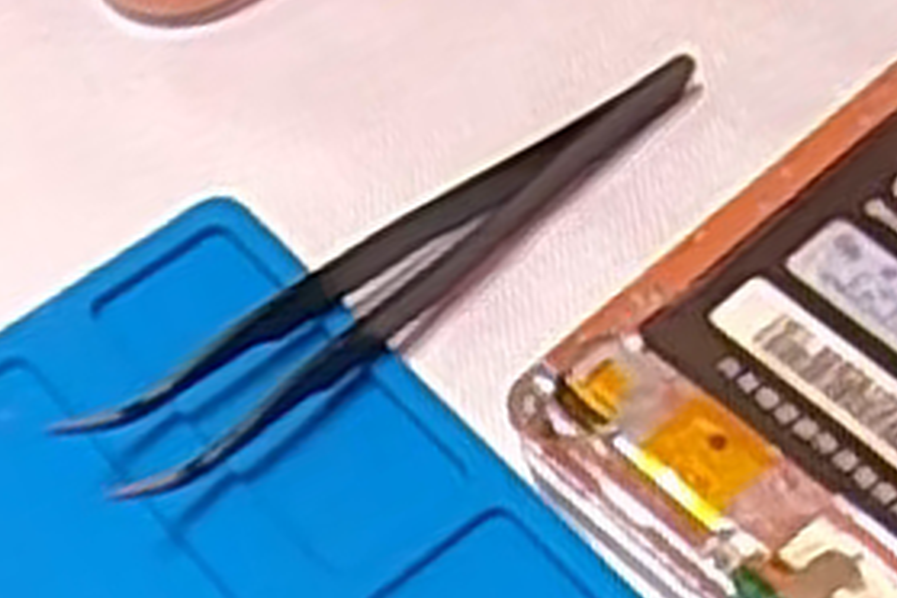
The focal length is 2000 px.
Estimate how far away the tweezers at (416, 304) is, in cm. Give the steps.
Edges: (70, 436), (688, 57)
Real size across the view ≈ 10.7 cm
Apparent size = √((688 - 70)² + (436 - 57)²) = 725 px
Distance = focal length · real size / apparent size = 2000 · 10.7 / 725 = 29.5 cm
